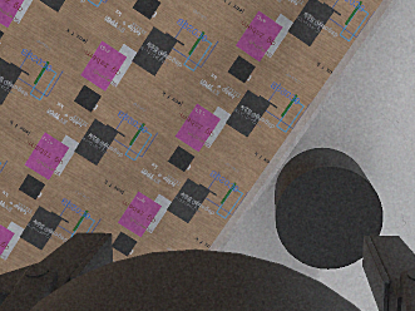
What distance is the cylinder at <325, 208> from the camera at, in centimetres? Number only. 22.5
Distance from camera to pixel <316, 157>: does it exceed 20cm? yep
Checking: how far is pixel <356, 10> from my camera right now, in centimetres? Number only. 111.1
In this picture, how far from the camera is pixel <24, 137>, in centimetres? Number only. 129.9
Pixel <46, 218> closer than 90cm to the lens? nope
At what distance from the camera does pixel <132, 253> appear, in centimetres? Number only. 134.7
